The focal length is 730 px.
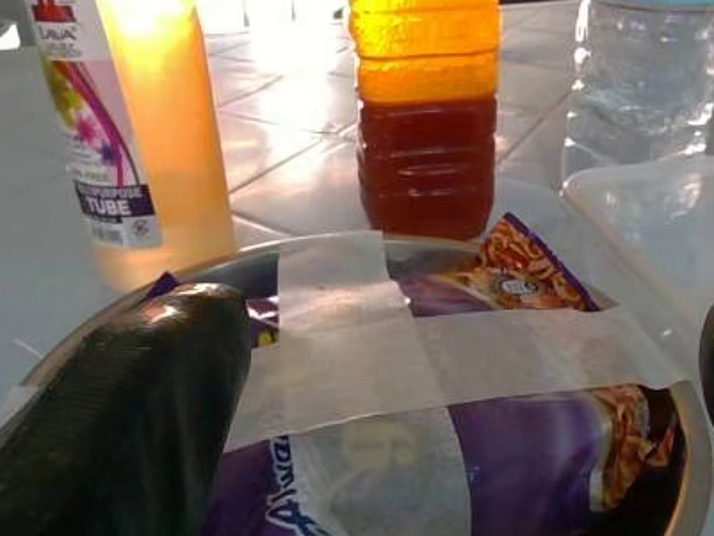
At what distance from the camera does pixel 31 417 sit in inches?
2.57

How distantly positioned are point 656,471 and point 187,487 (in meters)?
0.112

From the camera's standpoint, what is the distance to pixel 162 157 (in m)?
0.251

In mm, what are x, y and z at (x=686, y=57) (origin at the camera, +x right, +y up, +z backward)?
(129, 82, -272)

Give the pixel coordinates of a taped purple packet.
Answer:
(529, 469)

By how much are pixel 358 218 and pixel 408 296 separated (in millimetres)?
146

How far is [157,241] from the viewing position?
10.28 inches

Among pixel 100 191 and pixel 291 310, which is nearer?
pixel 291 310

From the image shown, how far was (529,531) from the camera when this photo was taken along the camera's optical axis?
0.486ft

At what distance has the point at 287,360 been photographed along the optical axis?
0.575 ft

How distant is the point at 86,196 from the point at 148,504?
0.687 ft

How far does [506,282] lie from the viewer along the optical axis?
20.5 centimetres

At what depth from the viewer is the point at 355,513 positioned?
0.145 metres

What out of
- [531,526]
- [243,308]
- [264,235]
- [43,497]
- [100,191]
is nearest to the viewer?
[43,497]

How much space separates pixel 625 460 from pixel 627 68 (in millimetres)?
184

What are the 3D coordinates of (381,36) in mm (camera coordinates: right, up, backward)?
(9, 83, -260)

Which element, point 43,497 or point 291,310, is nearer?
point 43,497

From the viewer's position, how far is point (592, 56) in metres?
0.295
